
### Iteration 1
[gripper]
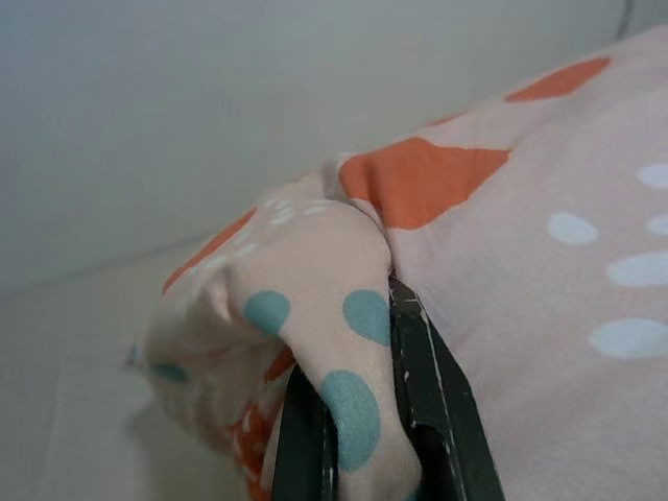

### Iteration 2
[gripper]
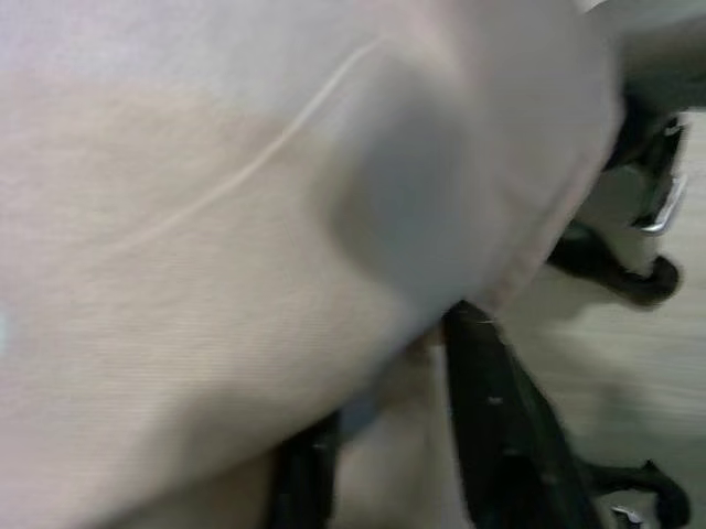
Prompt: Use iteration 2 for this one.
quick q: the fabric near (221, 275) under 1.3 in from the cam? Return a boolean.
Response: False

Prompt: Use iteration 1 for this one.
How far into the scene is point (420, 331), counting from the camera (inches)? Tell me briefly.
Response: Its depth is about 3.0 in.

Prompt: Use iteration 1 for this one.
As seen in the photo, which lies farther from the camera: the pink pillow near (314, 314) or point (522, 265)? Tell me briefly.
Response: point (522, 265)

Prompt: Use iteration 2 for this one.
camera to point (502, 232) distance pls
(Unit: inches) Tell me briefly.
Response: It's roughly 4.0 in from the lens.

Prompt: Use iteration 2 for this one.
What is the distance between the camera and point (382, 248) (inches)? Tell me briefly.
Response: 2.9 in from the camera.

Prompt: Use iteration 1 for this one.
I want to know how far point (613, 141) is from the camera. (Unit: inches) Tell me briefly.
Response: It's roughly 4.8 in from the lens.

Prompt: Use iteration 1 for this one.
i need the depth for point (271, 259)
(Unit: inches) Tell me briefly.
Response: I'd estimate 3.6 in.

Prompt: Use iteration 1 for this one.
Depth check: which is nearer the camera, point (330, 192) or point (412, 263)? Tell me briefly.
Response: The nearer one is point (412, 263).

